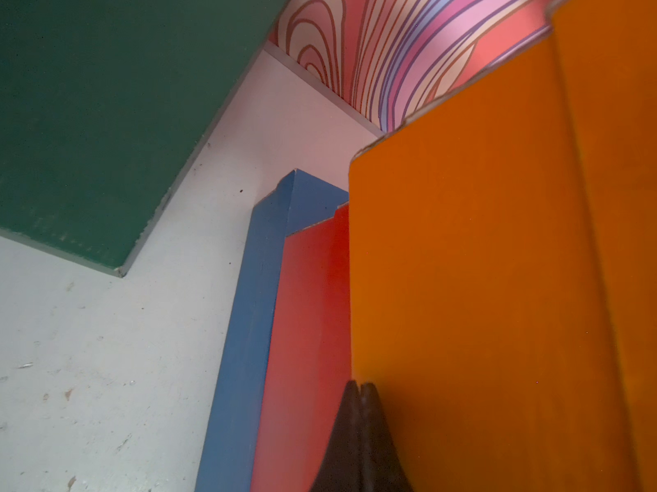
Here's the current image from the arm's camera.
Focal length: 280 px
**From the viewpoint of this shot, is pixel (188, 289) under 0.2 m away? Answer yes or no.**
No.

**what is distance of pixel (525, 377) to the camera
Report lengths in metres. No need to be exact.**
0.06 m.

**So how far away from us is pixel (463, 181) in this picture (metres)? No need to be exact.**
0.08 m.

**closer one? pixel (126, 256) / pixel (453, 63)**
Pixel (126, 256).

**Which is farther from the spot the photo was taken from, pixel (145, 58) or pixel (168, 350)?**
Pixel (168, 350).

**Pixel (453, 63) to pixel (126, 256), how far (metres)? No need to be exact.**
0.45 m.

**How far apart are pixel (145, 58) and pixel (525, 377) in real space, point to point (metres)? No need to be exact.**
0.27 m.

